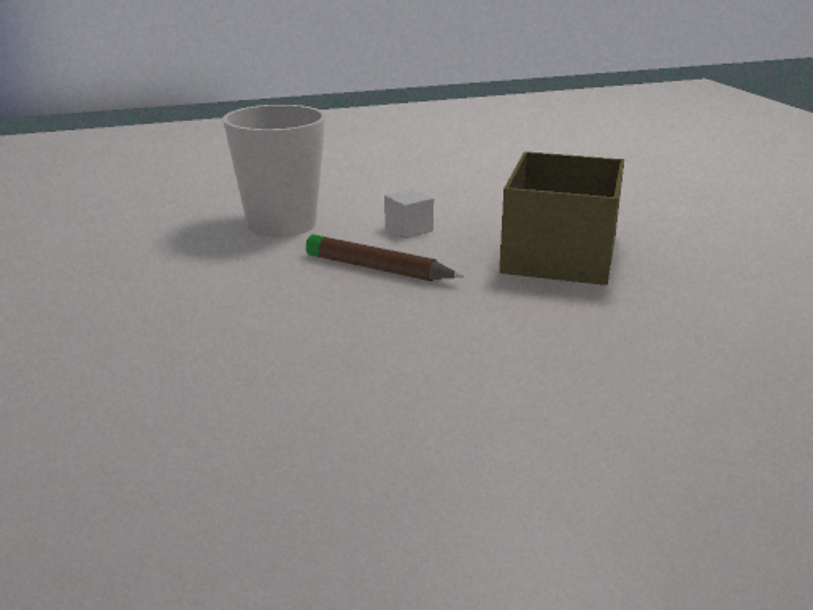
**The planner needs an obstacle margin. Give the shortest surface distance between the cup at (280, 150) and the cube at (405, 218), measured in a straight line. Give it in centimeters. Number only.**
4.8

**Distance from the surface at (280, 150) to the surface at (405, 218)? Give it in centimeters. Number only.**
10.0

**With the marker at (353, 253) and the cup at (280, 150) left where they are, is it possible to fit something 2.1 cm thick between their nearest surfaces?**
Yes.

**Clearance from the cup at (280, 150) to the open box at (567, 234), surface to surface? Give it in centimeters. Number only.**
13.8

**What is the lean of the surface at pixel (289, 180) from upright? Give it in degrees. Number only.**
8

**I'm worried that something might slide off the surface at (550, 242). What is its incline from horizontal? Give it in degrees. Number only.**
90

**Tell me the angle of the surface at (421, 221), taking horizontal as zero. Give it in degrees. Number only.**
90

